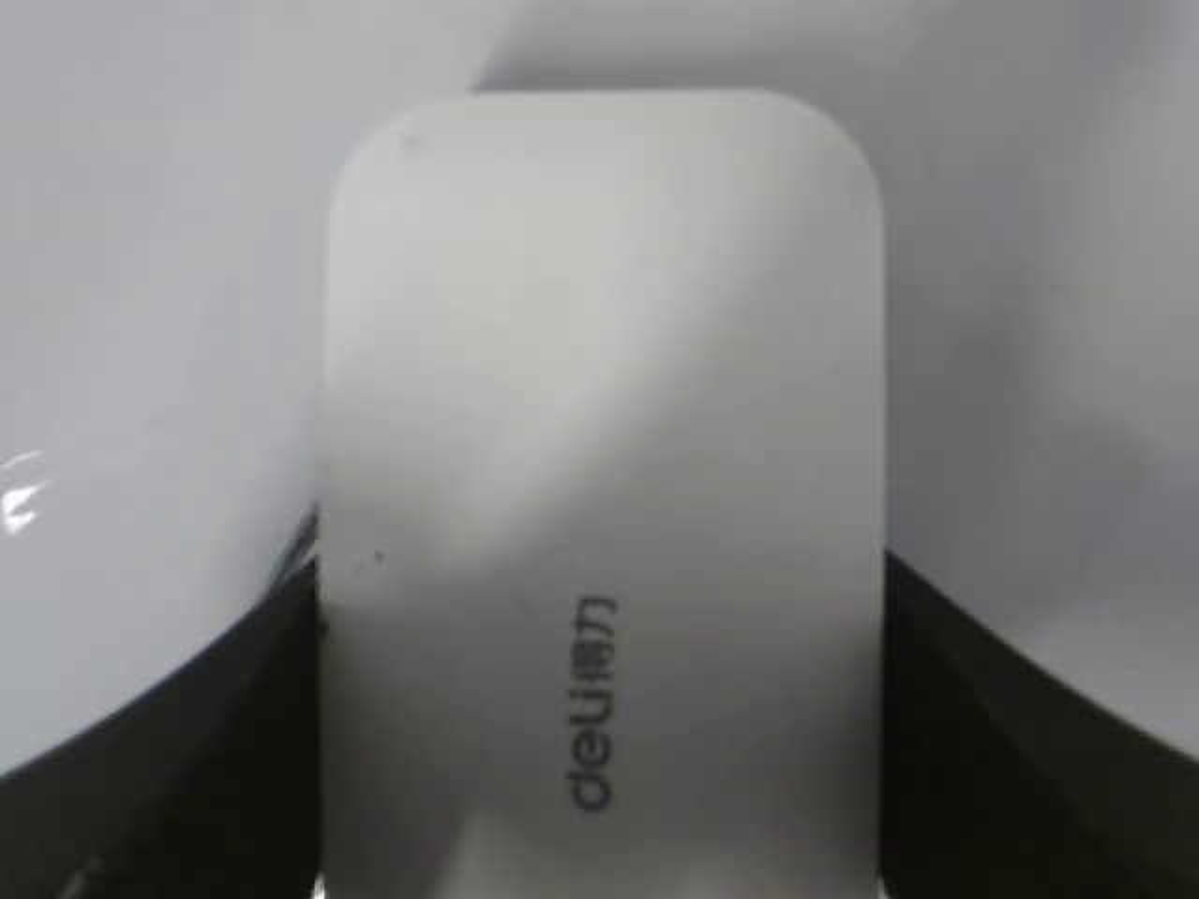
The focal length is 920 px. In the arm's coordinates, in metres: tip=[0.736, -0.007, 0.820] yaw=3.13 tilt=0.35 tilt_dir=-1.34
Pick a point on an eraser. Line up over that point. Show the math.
Eraser: pixel (600, 471)
Where the gripper would land: (594, 608)
Offset right in the picture: about 0.002 m
Offset up in the picture: about 0.022 m
Picture right, in the arm's axes = (cos(yaw), sin(yaw)) = (cos(3.13), sin(3.13)) = (-1.000, 0.012)
Picture up, in the arm's axes = (-sin(yaw), cos(yaw)) = (-0.012, -1.000)
Move = offset right * picture right + offset up * picture up = 0.002 * (-1.000, 0.012) + 0.022 * (-0.012, -1.000) = (-0.002, -0.022) m
New position = tip + move = (0.736, -0.007) + (-0.002, -0.022) = (0.734, -0.029) m
Distance to move = sqrt((-0.002)^2 + (-0.022)^2) = 0.022 m
Lined up to begin with (within 0.02 m)? 0.022 >= 0.02, so no
